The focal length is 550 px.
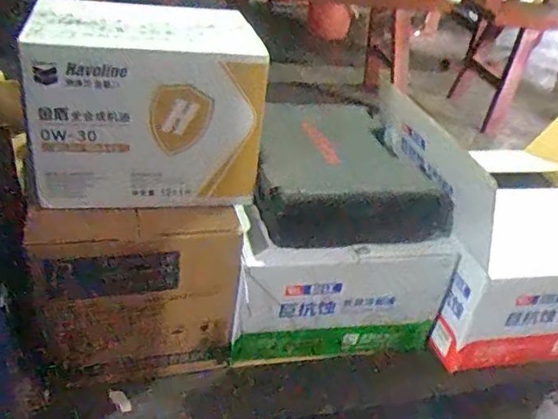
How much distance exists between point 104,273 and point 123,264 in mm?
36

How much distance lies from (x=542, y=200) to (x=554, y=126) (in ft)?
1.268

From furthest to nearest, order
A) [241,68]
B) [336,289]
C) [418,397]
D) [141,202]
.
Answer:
[418,397] > [336,289] > [141,202] > [241,68]

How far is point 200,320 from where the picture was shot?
37.84 inches

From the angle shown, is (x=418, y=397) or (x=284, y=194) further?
(x=418, y=397)

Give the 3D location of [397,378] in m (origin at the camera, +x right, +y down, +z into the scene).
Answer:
(0.240, 0.342, 1.128)

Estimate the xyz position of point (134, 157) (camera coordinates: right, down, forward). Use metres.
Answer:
(-0.226, -0.081, 0.864)

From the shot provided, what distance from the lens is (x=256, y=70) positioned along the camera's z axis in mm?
829

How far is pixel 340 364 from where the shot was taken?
110.9 cm

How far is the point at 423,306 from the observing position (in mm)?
1080

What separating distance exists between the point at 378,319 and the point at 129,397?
47.9cm

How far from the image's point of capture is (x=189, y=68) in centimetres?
79.9

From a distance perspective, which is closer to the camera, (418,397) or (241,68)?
(241,68)

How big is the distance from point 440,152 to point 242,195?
43.2cm

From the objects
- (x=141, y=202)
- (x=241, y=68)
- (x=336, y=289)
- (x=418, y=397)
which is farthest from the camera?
(x=418, y=397)

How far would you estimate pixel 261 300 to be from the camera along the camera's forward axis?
0.975m

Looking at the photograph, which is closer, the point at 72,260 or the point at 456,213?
the point at 72,260

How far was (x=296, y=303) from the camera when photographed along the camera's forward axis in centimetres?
99.3

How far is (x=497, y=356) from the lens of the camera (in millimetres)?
1128

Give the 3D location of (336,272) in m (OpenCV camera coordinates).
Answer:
(0.102, 0.111, 0.978)

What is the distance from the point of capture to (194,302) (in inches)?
37.06

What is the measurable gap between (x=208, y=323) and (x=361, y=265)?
28.8 centimetres

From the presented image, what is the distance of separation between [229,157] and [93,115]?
0.217 meters
